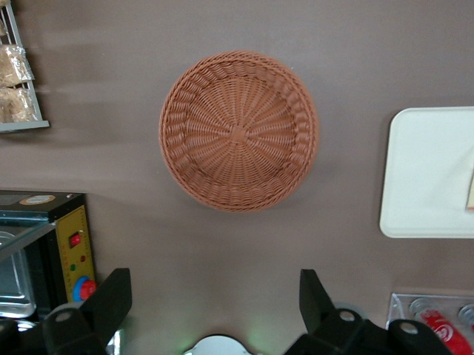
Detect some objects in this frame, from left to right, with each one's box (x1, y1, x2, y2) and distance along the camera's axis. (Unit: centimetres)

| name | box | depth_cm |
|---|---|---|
| plastic-wrapped bread | [0, 88, 38, 123] | 55.1 |
| black and yellow oven | [0, 191, 96, 321] | 53.4 |
| brown wicker basket | [160, 51, 318, 212] | 56.5 |
| white tray | [380, 106, 474, 238] | 56.6 |
| clear plastic container | [386, 293, 474, 348] | 63.4 |
| red soda bottle | [409, 298, 473, 355] | 61.3 |

